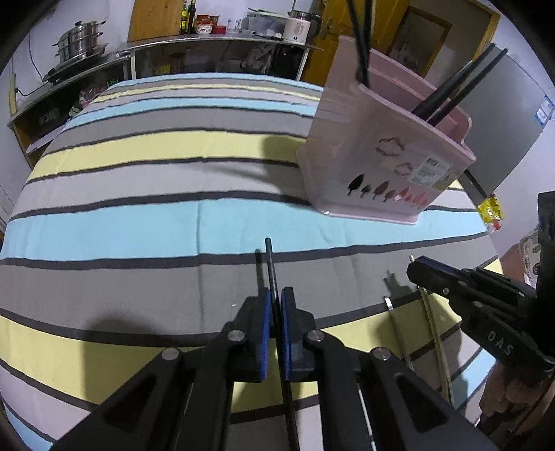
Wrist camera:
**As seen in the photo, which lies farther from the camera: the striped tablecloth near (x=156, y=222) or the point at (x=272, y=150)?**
point at (x=272, y=150)

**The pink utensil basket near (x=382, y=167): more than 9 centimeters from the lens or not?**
Yep

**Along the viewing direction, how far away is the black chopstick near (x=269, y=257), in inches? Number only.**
5.5

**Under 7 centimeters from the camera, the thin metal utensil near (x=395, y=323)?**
Nope

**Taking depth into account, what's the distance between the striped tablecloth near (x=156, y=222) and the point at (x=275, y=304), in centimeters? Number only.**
10.2

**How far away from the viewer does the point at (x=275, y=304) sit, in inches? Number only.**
4.6

